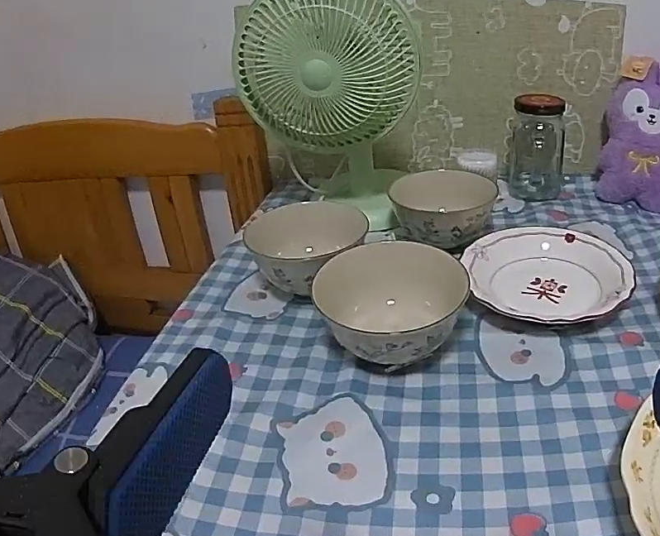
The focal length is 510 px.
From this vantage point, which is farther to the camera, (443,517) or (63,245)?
(63,245)

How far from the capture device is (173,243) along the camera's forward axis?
3.071 ft

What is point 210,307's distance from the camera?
532 mm

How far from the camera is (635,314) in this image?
42.6 centimetres

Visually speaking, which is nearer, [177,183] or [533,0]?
[533,0]

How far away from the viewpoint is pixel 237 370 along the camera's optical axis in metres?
0.442

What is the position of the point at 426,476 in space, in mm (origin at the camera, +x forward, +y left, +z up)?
(326, -60, -145)

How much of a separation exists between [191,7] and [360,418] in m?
0.672

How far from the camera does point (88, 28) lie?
30.52 inches

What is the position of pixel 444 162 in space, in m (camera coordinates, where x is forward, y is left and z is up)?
(0.767, -0.177, 0.164)

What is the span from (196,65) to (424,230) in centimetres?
49.1

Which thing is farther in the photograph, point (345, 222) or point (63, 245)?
point (63, 245)

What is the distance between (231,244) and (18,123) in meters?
0.666

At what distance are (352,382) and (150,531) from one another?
0.343m

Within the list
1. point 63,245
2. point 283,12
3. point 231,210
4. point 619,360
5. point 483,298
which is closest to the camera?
point 619,360

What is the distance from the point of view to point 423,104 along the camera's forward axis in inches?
28.63

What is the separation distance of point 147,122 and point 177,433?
843 mm

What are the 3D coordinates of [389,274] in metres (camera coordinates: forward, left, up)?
(0.452, -0.053, -0.006)

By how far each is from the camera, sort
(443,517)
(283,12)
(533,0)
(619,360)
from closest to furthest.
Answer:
(443,517) → (619,360) → (283,12) → (533,0)

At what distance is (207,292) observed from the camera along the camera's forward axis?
22.03 inches

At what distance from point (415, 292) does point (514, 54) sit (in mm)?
435

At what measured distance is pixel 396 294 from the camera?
1.477 ft

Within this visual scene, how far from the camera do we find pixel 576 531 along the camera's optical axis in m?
0.262
